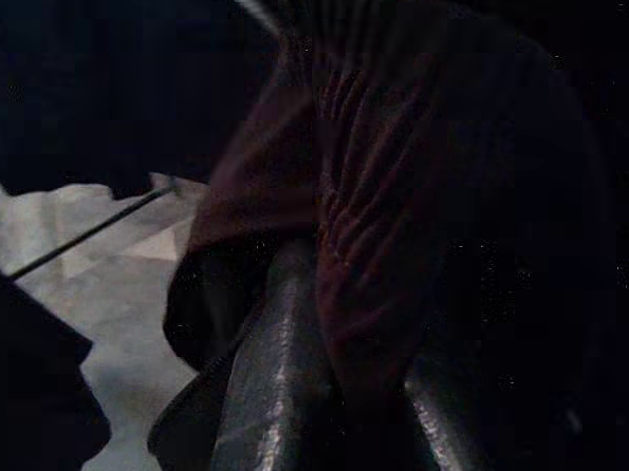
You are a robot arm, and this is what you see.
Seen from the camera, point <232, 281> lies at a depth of 4.3 inches.
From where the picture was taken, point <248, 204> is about 4.0 inches away.
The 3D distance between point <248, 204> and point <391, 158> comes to 2.0 inches.
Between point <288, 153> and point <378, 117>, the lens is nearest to point <378, 117>.
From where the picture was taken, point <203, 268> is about 4.4 inches away.
